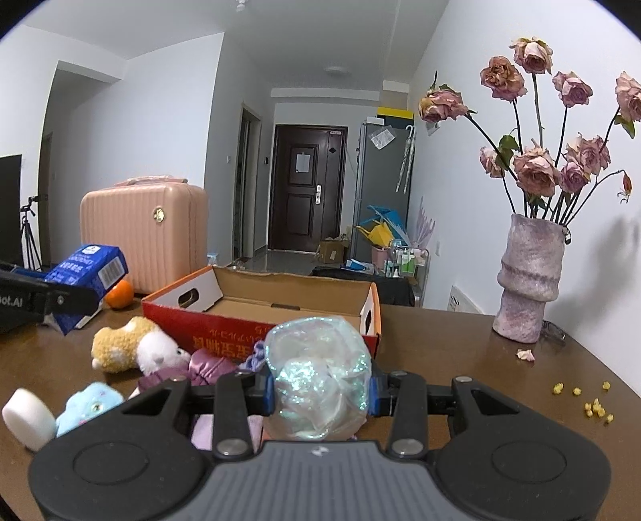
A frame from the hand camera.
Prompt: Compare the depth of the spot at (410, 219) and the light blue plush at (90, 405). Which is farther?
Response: The spot at (410, 219) is further away.

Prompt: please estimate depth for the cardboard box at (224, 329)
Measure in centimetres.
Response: 35.8 cm or so.

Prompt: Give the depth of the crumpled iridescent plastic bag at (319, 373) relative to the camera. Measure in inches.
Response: That's 4.2 in.

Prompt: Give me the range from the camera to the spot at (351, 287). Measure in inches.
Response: The spot at (351, 287) sits about 21.8 in away.

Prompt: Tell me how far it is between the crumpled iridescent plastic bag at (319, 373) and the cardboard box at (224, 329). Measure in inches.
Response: Best guess: 11.0 in.

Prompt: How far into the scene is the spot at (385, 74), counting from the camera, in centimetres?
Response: That's 286.3 cm.

